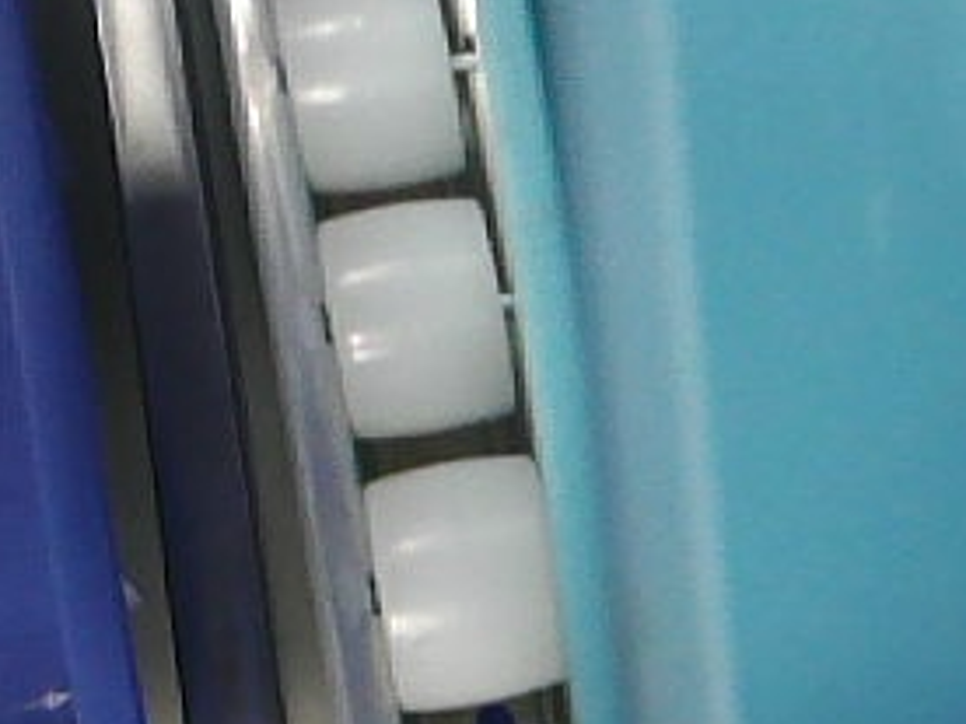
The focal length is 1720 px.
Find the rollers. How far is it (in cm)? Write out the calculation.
Pixel: (418, 320)
Endpoints: (396, 204), (441, 430)
Span in the image = √((441 − 396)² + (430 − 204)²) = 230 px
Real span ≈ 3.2 cm
Distance = focal length × real span ÷ span in the image = 1720 × 3.2 ÷ 230 = 23.9 cm
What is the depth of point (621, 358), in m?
0.126
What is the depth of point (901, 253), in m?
0.178
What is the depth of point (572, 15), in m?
0.127
